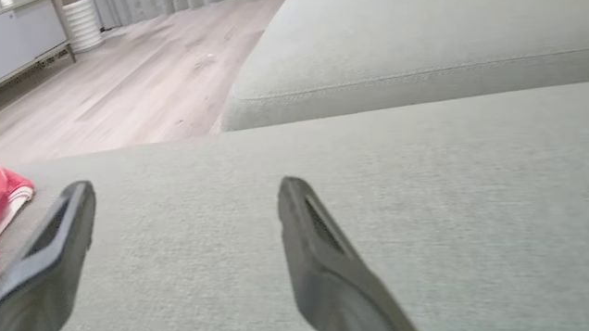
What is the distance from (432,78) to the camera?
2.013 ft

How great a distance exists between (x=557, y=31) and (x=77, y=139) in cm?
150.7

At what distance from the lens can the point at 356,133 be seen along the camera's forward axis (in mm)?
405

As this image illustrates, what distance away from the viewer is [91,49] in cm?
321.1

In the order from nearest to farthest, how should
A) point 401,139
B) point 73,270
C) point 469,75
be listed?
point 73,270 → point 401,139 → point 469,75

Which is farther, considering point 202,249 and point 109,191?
point 109,191

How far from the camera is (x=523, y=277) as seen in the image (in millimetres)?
239

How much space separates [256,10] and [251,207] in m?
2.777

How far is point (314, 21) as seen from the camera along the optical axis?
0.828 meters

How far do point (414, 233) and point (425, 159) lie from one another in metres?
0.082

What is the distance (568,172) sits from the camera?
11.97 inches

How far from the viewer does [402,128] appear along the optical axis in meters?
0.399

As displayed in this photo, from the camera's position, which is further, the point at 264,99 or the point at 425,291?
the point at 264,99

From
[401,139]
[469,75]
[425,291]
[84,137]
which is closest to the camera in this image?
[425,291]

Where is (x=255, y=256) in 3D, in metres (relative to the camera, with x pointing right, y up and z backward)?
(-0.024, -0.055, -0.278)

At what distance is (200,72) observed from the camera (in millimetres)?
1991

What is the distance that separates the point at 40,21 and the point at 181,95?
5.064 feet

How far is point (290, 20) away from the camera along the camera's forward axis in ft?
2.968

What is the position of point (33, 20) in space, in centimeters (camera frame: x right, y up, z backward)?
(-159.3, 90.6, -254.2)

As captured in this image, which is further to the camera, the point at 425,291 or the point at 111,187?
the point at 111,187

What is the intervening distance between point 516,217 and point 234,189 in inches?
6.94

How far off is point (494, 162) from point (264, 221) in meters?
0.148

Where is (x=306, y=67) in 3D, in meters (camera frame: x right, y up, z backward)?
(0.015, 0.140, -0.674)
